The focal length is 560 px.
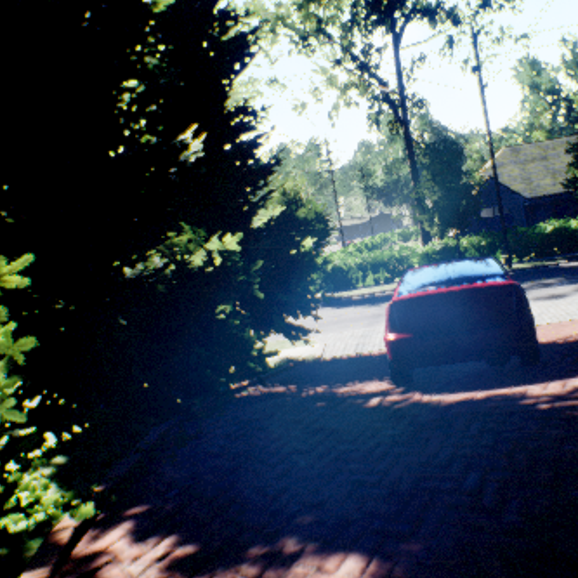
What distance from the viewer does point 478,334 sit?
6277 millimetres

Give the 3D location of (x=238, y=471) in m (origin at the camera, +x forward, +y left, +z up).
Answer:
(5.23, 0.39, -1.58)

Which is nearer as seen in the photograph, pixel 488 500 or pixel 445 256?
pixel 488 500

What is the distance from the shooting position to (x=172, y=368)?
9520 millimetres

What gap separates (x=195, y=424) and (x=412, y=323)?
3106mm

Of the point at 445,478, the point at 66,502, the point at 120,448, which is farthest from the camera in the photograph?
the point at 120,448

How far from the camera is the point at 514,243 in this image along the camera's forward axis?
28467mm

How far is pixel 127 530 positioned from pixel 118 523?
0.22 metres

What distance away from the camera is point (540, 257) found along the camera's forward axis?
28.2m

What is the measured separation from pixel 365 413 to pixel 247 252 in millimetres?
7355

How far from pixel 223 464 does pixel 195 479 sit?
1.14 ft

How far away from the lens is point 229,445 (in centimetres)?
620

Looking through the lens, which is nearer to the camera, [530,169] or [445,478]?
[445,478]

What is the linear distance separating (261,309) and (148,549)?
9.31 metres

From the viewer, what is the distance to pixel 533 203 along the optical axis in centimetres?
3695

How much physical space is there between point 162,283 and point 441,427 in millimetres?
6121

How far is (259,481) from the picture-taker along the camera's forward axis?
4821mm

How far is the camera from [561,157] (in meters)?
39.0

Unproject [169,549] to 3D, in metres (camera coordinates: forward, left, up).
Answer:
(3.93, 0.72, -1.64)

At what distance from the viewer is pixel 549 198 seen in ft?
121

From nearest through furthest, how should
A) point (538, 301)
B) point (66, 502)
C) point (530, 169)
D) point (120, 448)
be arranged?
point (66, 502)
point (120, 448)
point (538, 301)
point (530, 169)

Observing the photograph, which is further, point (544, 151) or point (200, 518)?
point (544, 151)

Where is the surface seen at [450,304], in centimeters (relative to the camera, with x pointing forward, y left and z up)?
(646, -194, -18)
